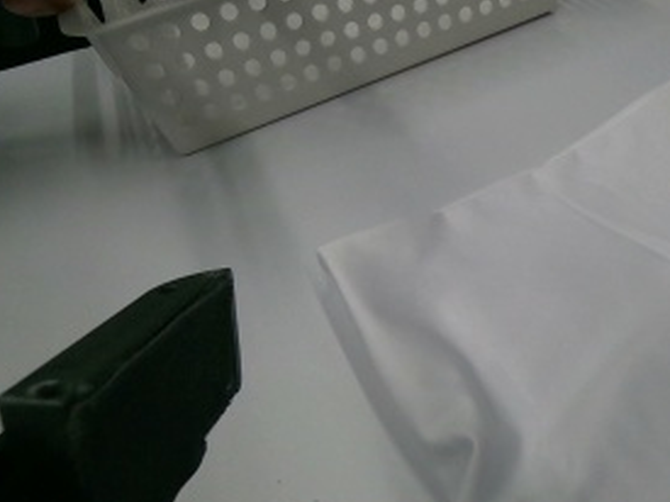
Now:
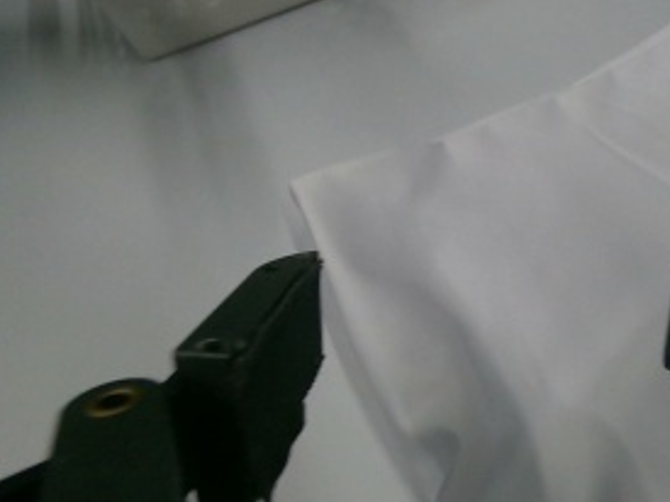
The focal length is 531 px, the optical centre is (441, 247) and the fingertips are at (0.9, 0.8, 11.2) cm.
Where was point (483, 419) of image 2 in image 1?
[491, 428]
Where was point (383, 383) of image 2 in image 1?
[406, 404]
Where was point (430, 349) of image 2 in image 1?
[443, 375]
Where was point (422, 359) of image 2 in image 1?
[438, 383]
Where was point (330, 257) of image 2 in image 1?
[355, 308]
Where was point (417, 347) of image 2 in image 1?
[433, 373]
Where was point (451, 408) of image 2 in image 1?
[466, 420]
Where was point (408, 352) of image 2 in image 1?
[425, 377]
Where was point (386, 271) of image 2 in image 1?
[402, 317]
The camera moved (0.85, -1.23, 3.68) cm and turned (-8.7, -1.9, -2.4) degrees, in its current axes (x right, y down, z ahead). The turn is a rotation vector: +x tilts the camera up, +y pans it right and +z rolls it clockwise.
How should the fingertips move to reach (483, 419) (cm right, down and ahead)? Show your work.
Match in image 1: (491, 428)
Lens distortion: small
Without the rotation = (491, 428) rotated by (8.7, 1.9, 2.4) degrees = (501, 344)
Disparity in y = 344 - 419 = -75 px
Pixels from centre = 344 - 247 = 97 px
Depth = (focal length * move down - pixels from centre * move ahead) / disparity = (531 * (-1.23) - 97 * 3.68) / (-75) = (-653.13 - 356.96) / (-75) = -1010.09 / (-75) = 13.5 cm
Right of the camera = (x - centre x) * depth / focal length = (483 - 441) * 13.5 / 531 = 1.1 cm
Down from the camera = (y - centre y) * depth / focal length = (419 - 247) * 13.5 / 531 = 4.4 cm
Offset = (right, down, depth) - fingertips = (1.1, 4.4, 13.5) - (0.9, 0.8, 11.2) = (0.2, 3.6, 2.3) cm
Between the fingers? no
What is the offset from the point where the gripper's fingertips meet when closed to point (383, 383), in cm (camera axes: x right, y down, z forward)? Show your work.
Match in image 1: (406, 404)
Lens distortion: small
Without the rotation = (406, 404) rotated by (8.7, 1.9, 2.4) degrees = (420, 318)
Disparity in y = 318 - 383 = -65 px
Pixels from centre = 318 - 247 = 71 px
Depth = (focal length * move down - pixels from centre * move ahead) / disparity = (531 * (-1.23) - 71 * 3.68) / (-65) = (-653.13 - 261.28) / (-65) = -914.41 / (-65) = 14.1 cm
Right of the camera = (x - centre x) * depth / focal length = (383 - 441) * 14.1 / 531 = -1.5 cm
Down from the camera = (y - centre y) * depth / focal length = (383 - 247) * 14.1 / 531 = 3.6 cm
Offset = (right, down, depth) - fingertips = (-1.5, 3.6, 14.1) - (0.9, 0.8, 11.2) = (-2.4, 2.8, 2.9) cm
Between the fingers? no
